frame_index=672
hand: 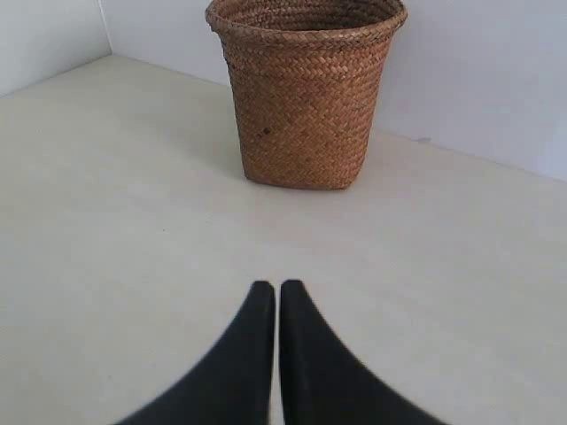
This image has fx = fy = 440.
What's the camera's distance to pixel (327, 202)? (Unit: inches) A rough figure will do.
24 inches
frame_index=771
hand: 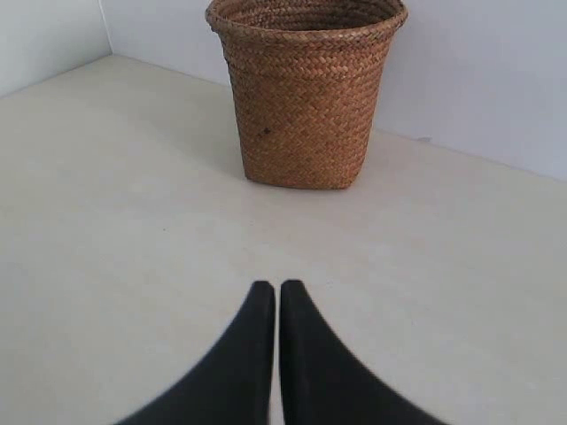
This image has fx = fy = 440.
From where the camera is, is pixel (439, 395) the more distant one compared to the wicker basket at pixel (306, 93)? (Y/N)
N
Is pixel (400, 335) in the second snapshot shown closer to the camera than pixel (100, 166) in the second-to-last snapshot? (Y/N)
Y
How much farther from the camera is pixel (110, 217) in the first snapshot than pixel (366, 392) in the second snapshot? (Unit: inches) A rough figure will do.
21 inches
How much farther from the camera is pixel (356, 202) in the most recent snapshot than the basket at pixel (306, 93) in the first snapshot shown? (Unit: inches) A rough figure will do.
3 inches
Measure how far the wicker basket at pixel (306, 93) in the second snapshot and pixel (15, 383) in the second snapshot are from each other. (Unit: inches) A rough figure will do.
17 inches
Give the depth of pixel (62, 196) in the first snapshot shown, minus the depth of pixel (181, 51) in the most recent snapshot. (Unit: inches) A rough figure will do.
-13 inches
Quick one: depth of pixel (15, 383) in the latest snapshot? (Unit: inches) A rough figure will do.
16 inches
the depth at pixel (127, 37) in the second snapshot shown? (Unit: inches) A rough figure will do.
42 inches
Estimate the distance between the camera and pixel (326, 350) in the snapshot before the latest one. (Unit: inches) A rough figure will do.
3 inches
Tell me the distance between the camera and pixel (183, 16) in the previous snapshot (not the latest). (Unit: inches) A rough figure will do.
36 inches
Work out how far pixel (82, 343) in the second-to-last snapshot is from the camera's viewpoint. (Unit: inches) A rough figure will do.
18 inches
